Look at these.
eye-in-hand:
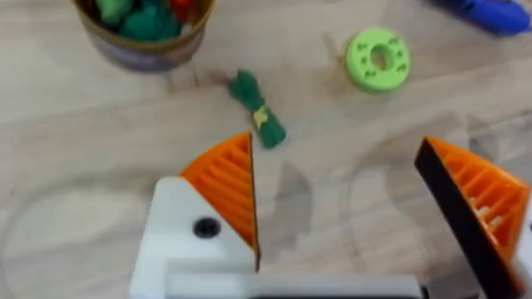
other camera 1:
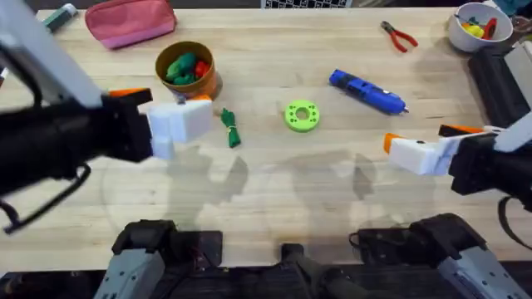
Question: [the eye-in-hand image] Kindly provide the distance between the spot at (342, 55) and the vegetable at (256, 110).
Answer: 17.6 cm

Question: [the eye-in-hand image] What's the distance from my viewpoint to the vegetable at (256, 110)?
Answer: Depth: 43.9 cm.

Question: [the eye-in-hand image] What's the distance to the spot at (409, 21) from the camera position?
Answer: 58.1 cm.

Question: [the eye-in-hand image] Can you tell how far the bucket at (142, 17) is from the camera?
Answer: 35.9 cm.

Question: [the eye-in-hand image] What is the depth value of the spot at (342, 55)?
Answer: The camera is 52.6 cm from the spot at (342, 55).

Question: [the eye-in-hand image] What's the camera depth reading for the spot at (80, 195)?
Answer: The camera is 37.7 cm from the spot at (80, 195).

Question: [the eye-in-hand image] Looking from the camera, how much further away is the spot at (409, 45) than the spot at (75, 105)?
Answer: Something like 16.8 cm.

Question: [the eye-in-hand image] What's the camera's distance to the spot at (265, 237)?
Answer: Around 42.8 cm.

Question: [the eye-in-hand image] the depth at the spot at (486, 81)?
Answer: Looks like 59.3 cm.

